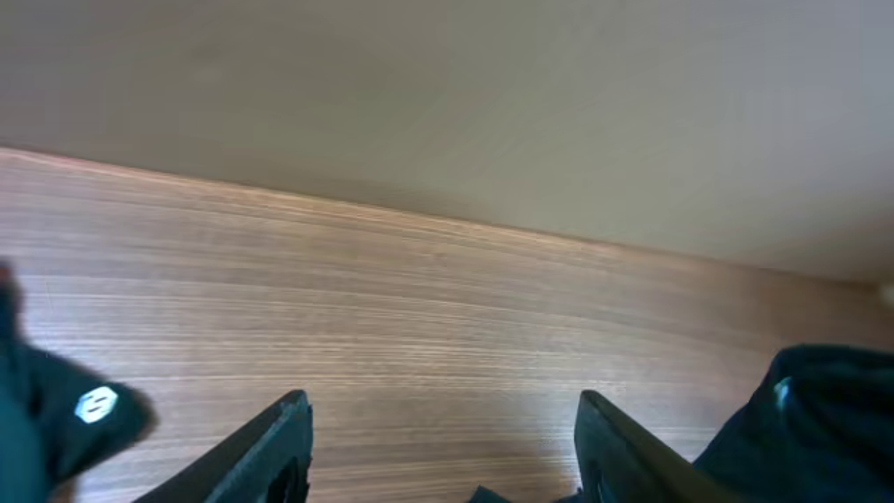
Suppose the garment seen at (x=73, y=417) gets nudged to the left in the picture; would it end up more centred?
(1) no
(2) yes
1
Suppose the image is mirrored across its vertical midline. Is the garment seen at (x=73, y=417) then left or right of centre?
(1) left
(2) right
2
